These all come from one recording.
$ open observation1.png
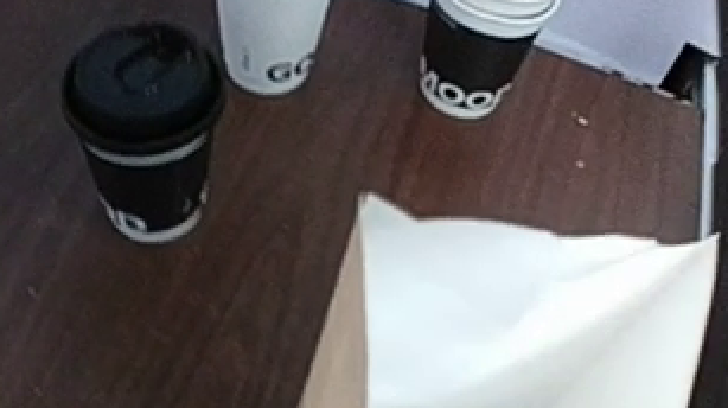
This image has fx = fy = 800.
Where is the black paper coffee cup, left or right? Left.
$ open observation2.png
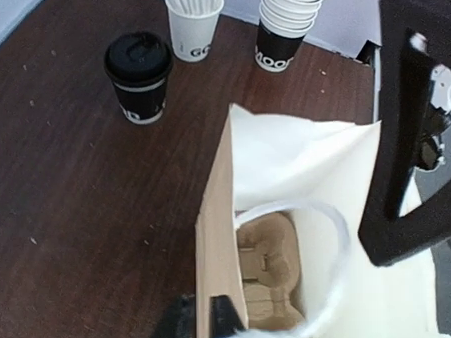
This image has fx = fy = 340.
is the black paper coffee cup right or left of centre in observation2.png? Left.
